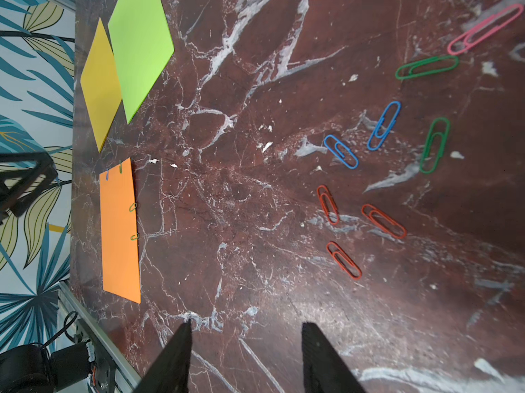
Q: If the stiff blue paperclip at pixel [335, 150] is nudged a bit to the left in the camera view, does the horizontal gap between it and the green paperclip at pixel [434, 59] shrink?
A: no
Q: In a right-to-left scan of the image, is the red clip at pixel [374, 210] met after or before the midpoint?
A: before
Q: To help someone find the green paperclip at pixel [434, 59], should I tell them to look left of the stiff blue paperclip at pixel [335, 150] in the image?
A: no
Q: Nudging the red clip so it sits nearer the image's vertical centre line means moving it which way, left or right?
A: left
